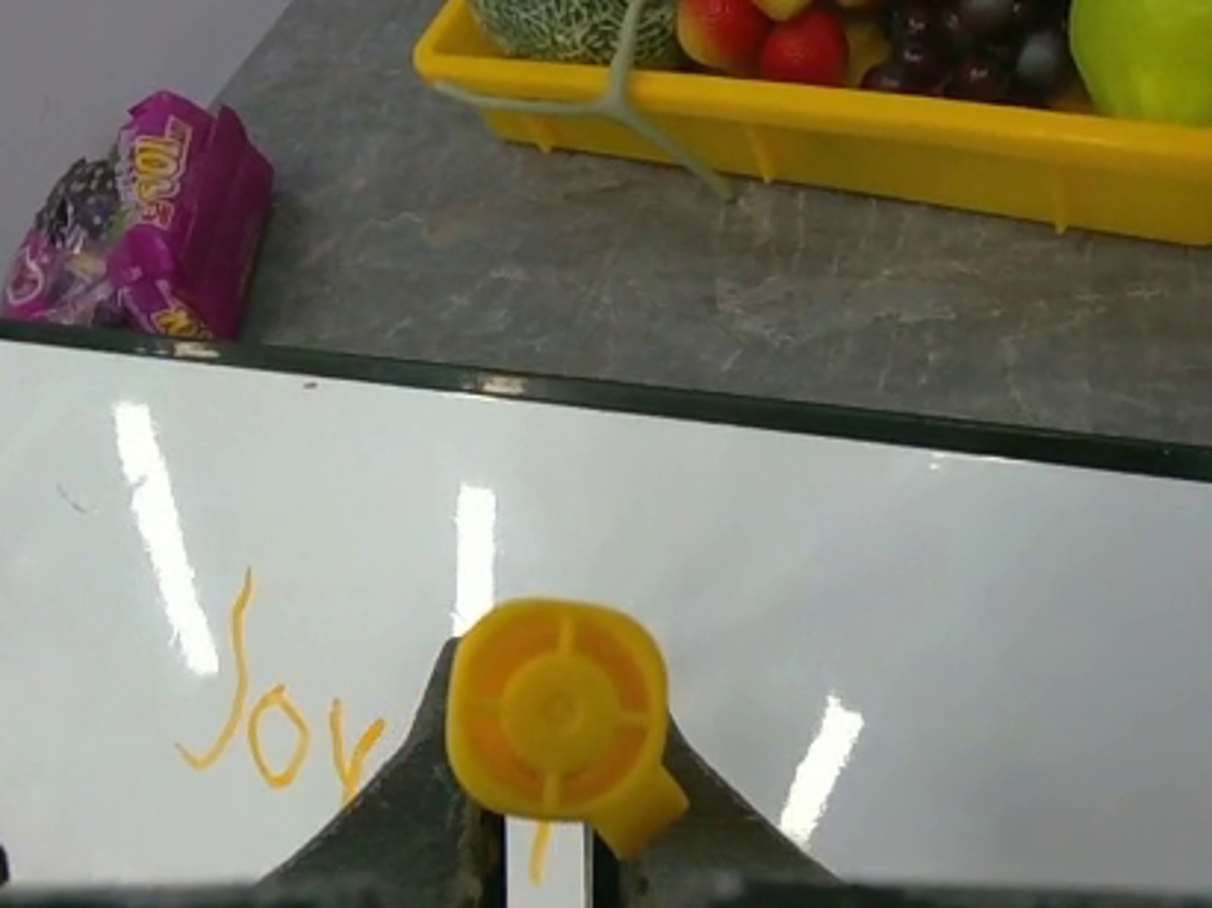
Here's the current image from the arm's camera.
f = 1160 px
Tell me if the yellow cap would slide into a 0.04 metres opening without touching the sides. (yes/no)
Yes.
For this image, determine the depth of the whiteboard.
0.20 metres.
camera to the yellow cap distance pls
0.08 metres.
